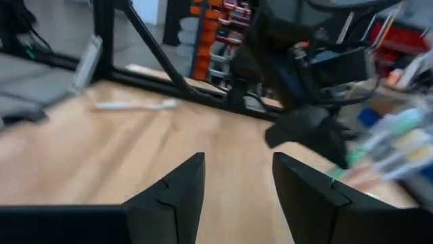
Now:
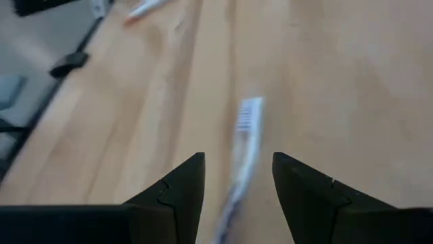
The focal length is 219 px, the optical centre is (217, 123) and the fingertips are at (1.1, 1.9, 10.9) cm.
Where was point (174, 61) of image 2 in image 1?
[113, 152]
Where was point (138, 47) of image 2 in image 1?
[90, 130]
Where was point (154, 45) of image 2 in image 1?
[103, 134]
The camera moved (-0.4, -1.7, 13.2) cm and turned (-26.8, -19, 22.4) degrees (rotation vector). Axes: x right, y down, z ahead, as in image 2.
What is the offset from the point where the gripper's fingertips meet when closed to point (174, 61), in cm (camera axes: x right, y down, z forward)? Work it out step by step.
Match in image 1: (113, 152)
Lens distortion: small, but the parallax is too slight for a reliable depth
Depth ≈ 23.7 cm
Right of the camera = (x − centre x) × depth / focal length = (174 − 217) × 23.7 / 219 = -4.7 cm
Down from the camera = (y − centre y) × depth / focal length = (61 − 123) × 23.7 / 219 = -6.7 cm
Offset = (right, down, depth) − fingertips = (-4.7, -6.7, 23.7) − (1.1, 1.9, 10.9) = (-5.8, -8.6, 12.8) cm
Would the fingertips close on that exact spot? no
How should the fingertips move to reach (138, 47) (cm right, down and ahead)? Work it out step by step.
Match in image 1: (90, 130)
Lens distortion: small
With the camera's turn undone = (90, 130) rotated by (26.8, 19, -22.4) degrees = (161, 62)
Shift in x = 161 − 138 = 23 px
Pixels from centre = 161 − 217 = -56 px
Depth = (focal length × move right − pixels from centre × move ahead) / shift = (219 × (-0.4) − (-56) × 13.2) / 23 = (-87.6 − (-739.2)) / 23 = 651.6 / 23 = 28.3 cm
Right of the camera = (x − centre x) × depth / focal length = (138 − 217) × 28.3 / 219 = -10.2 cm
Down from the camera = (y − centre y) × depth / focal length = (47 − 123) × 28.3 / 219 = -9.8 cm
Offset = (right, down, depth) − fingertips = (-10.2, -9.8, 28.3) − (1.1, 1.9, 10.9) = (-11.3, -11.7, 17.4) cm
Would the fingertips close on that exact spot? no
